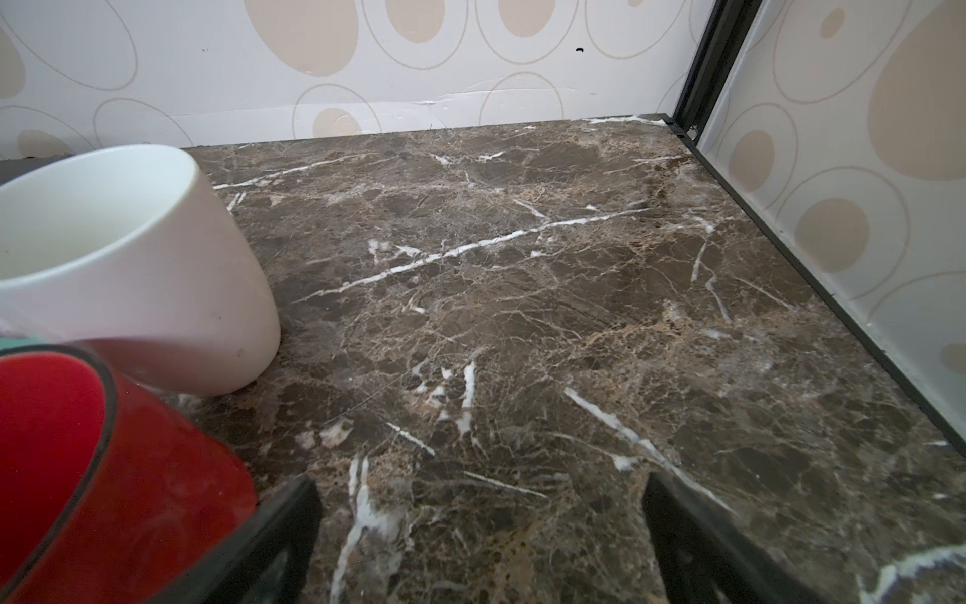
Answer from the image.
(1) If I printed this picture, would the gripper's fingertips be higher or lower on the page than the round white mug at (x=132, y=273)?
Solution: lower
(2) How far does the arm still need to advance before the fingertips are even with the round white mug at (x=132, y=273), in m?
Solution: 0.045 metres
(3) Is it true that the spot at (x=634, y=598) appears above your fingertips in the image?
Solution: no
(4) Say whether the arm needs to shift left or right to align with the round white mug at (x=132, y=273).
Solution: left
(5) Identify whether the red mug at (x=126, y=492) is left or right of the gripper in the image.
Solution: left
